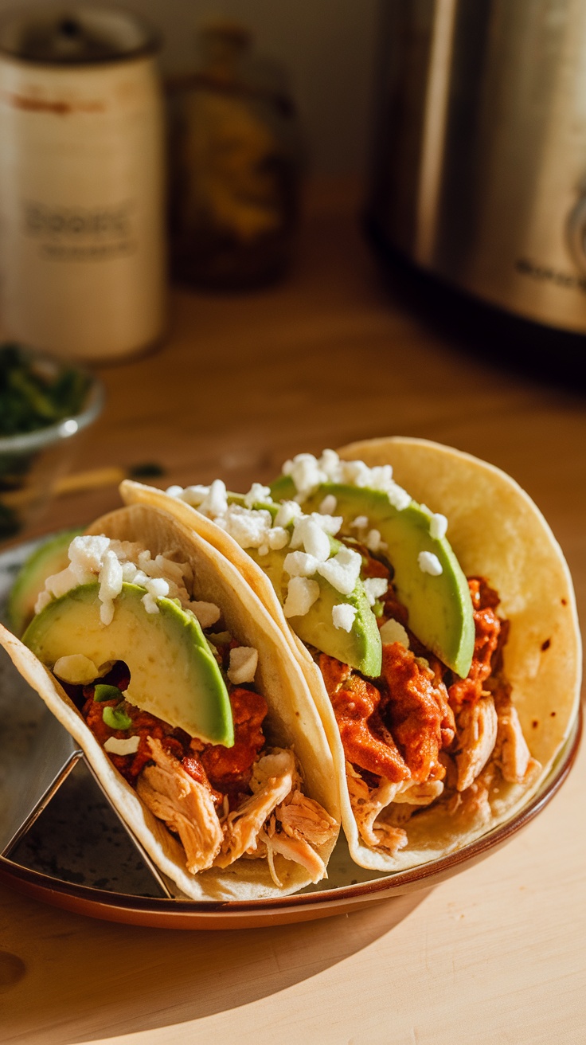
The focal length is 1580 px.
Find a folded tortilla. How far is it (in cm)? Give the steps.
Location: (525, 604)
Endpoints: (397, 438), (513, 814)
Size in pixels = sqrt((513 - 397)^2 + (814 - 438)^2) = 393 px
Real size: about 13.0 cm
Distance from the camera = focal length * real size / size in pixels = 1580 * 13.0 / 393 = 52.3 cm
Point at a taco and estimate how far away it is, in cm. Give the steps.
Location: (432, 632)
Endpoints: (326, 454), (505, 817)
Size in pixels = sqrt((505 - 326)^2 + (817 - 454)^2) = 405 px
Real size: about 12.7 cm
Distance from the camera = focal length * real size / size in pixels = 1580 * 12.7 / 405 = 49.5 cm
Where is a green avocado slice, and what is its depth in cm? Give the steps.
Location: (146, 654)
Endpoints: (51, 602), (231, 709)
Size in pixels = sqrt((231 - 51)^2 + (709 - 602)^2) = 209 px
Real size: about 6.0 cm
Distance from the camera = focal length * real size / size in pixels = 1580 * 6.0 / 209 = 45.4 cm
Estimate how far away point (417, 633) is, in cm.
49.4
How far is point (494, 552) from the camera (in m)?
0.528
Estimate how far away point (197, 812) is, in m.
0.449
